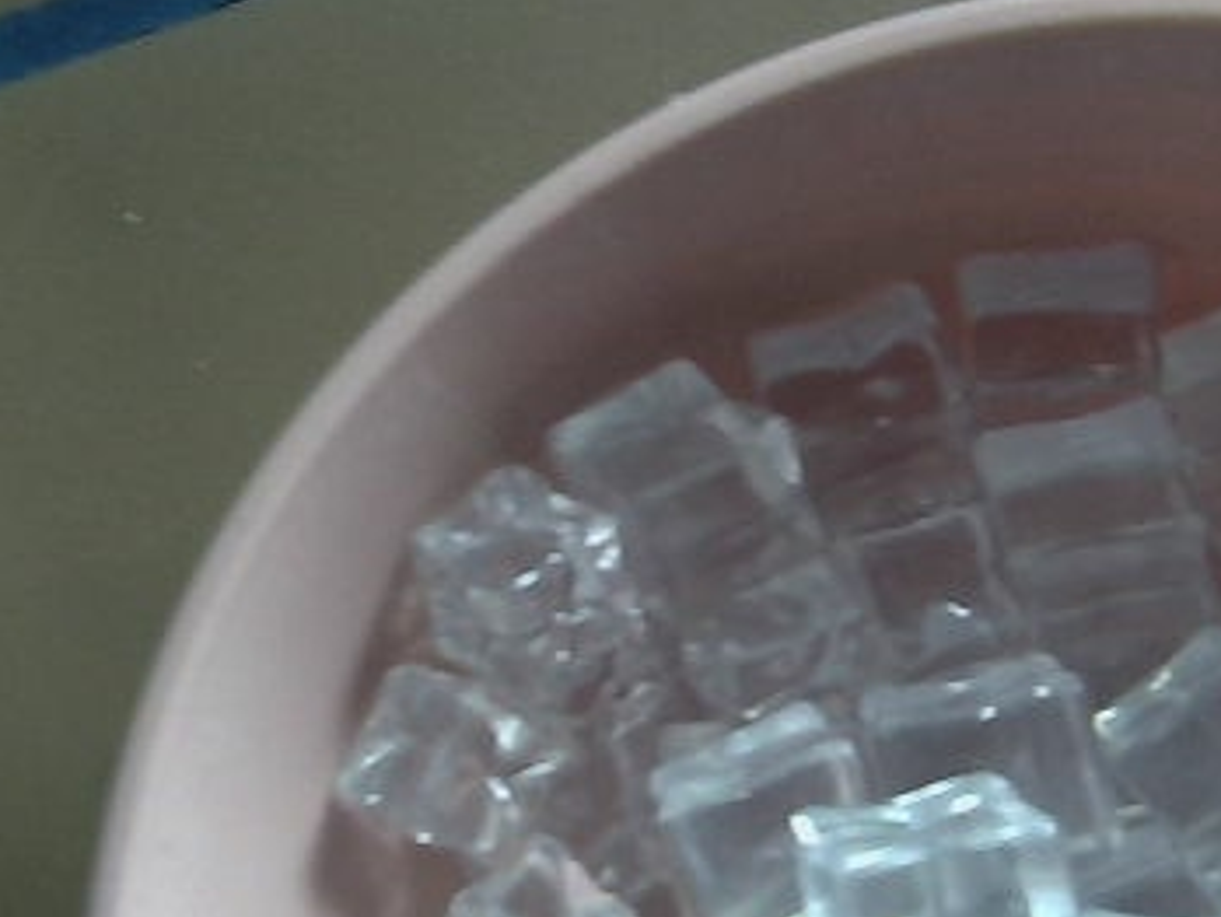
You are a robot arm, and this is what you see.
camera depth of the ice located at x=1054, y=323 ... 19 centimeters.
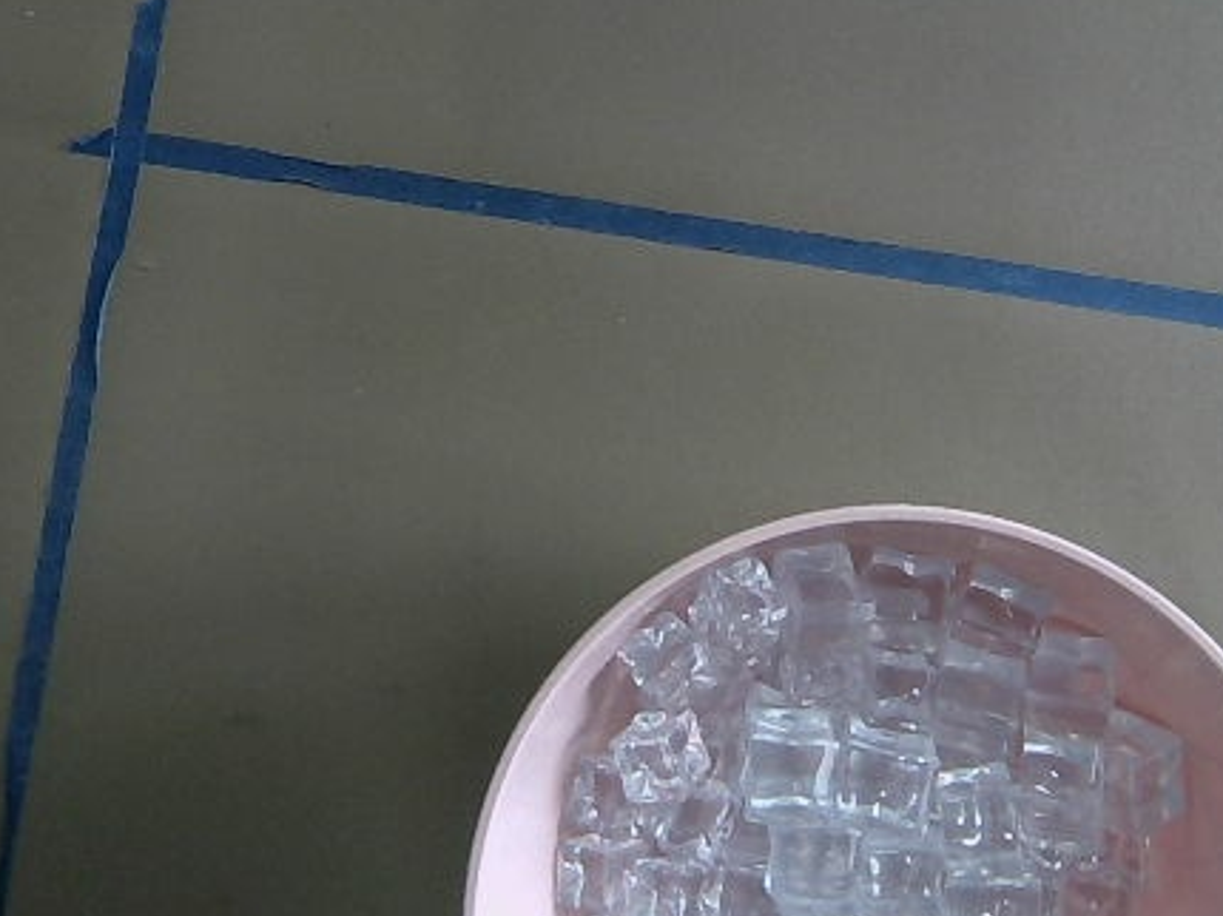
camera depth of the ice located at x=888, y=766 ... 35 centimeters.
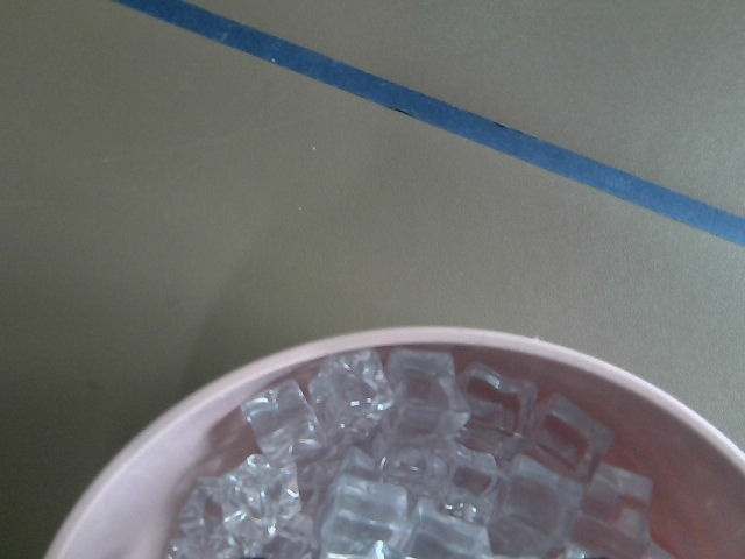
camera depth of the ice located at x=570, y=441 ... 17 centimeters.
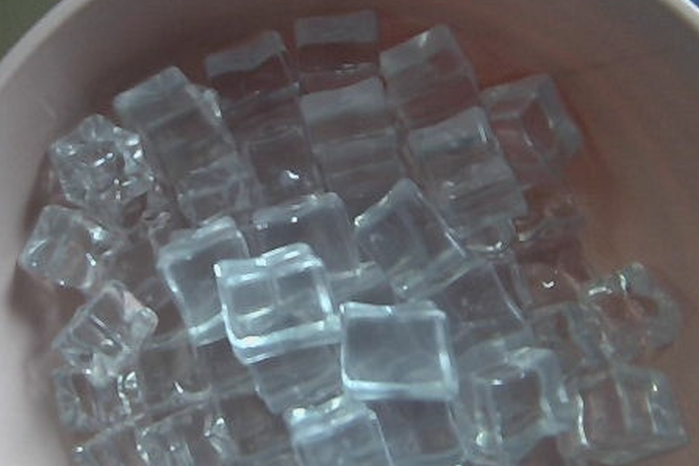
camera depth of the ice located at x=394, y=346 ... 18 centimeters.
